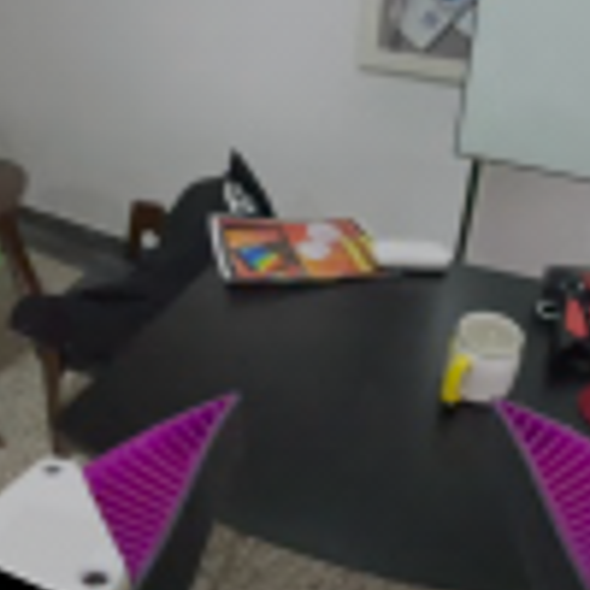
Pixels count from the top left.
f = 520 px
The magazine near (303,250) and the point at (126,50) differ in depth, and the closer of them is the magazine near (303,250).
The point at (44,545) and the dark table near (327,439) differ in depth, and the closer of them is the point at (44,545).
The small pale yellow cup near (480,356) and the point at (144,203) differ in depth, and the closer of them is the small pale yellow cup near (480,356).
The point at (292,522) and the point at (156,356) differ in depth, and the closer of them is the point at (292,522).
